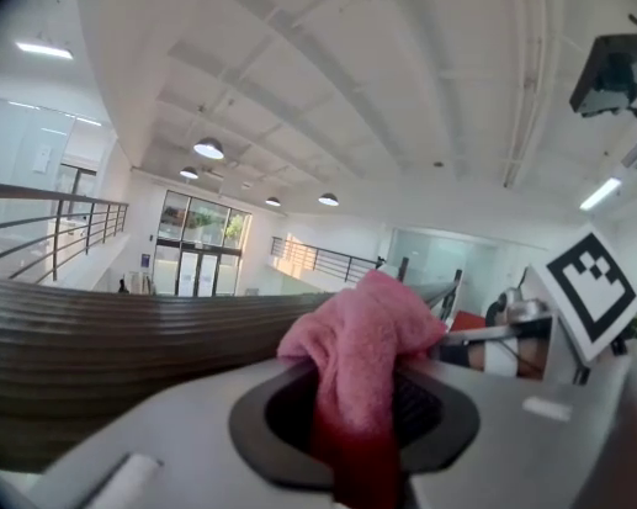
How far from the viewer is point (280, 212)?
7919 mm

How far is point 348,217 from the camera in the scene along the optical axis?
20.233 ft

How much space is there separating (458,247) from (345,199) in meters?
3.979

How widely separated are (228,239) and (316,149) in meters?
5.086

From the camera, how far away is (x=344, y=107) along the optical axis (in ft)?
9.712

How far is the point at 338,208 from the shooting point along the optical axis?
234.92 inches

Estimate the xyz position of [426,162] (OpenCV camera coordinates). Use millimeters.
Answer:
(2604, -2312, 3796)

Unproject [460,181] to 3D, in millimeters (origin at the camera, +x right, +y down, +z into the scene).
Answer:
(3382, -1808, 3542)

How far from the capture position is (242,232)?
25.683 ft

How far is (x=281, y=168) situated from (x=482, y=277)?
7439mm

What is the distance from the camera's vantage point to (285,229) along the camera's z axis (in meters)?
8.172

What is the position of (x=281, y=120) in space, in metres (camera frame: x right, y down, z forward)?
(-0.841, -2.802, 3.409)

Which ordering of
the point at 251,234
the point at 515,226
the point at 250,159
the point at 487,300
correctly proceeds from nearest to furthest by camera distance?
the point at 515,226
the point at 487,300
the point at 250,159
the point at 251,234

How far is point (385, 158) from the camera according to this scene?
4342 mm

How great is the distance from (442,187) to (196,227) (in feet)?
26.577

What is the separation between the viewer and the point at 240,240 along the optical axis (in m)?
7.858

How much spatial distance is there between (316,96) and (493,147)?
343.8cm

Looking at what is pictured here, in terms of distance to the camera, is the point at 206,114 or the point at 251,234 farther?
the point at 251,234

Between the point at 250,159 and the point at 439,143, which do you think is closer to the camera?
the point at 439,143

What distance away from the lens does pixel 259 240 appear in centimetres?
821.3

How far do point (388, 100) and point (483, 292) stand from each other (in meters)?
5.629

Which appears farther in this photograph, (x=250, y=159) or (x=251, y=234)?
(x=251, y=234)

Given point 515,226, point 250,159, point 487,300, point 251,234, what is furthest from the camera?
point 251,234
